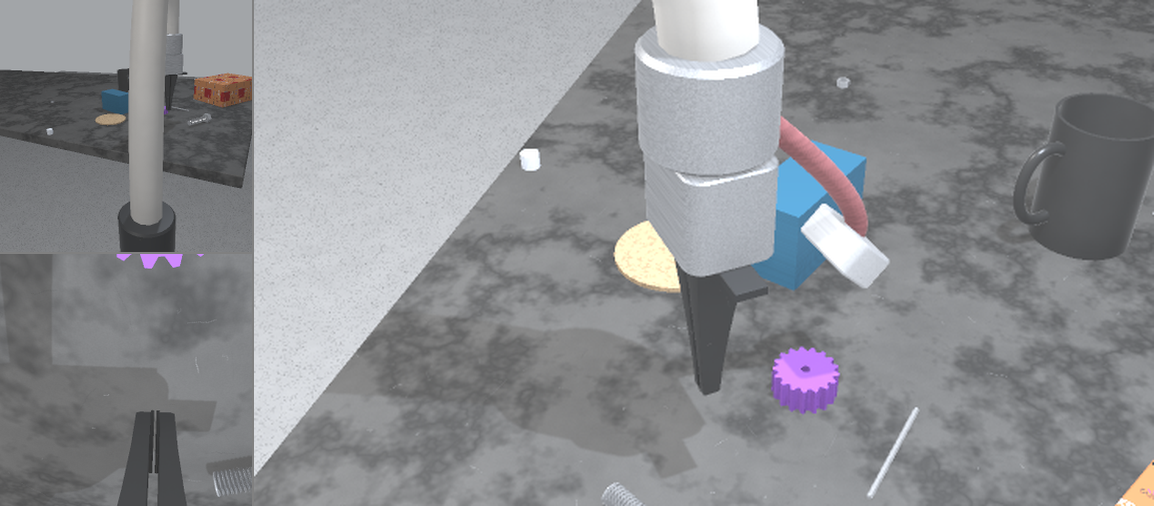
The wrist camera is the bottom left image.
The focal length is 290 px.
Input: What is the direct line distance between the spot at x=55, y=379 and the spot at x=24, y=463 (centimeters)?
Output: Looks like 8.4 cm.
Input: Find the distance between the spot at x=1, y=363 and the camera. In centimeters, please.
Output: It's about 14.3 cm away.
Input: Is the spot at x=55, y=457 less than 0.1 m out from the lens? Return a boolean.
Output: False
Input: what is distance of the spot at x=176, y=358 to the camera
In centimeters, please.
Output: 12.9 cm.
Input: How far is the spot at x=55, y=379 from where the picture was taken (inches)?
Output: The depth is 5.7 in.
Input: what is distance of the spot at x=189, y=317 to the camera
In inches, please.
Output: About 4.6 in from the camera.
